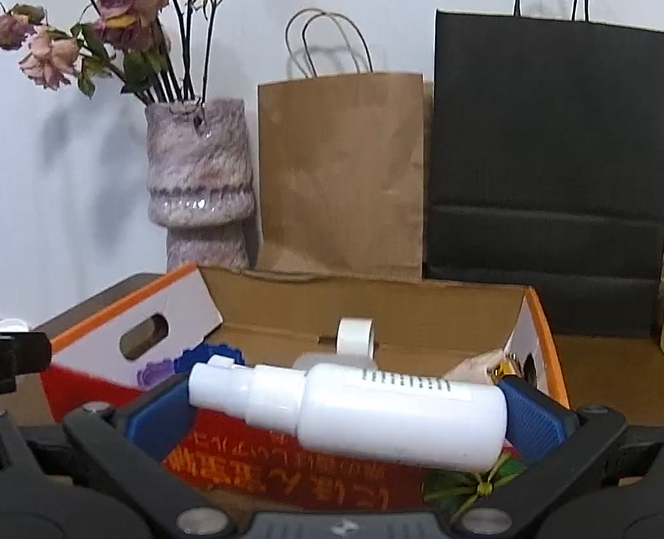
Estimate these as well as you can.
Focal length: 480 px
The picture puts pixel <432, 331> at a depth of 43.6 cm.
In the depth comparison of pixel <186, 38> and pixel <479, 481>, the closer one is pixel <479, 481>.
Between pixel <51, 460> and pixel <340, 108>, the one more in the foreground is pixel <51, 460>.
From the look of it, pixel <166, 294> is 43.2 cm from the camera.
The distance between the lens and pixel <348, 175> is 53.7 cm.
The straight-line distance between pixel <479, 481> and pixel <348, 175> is 39.1 cm.
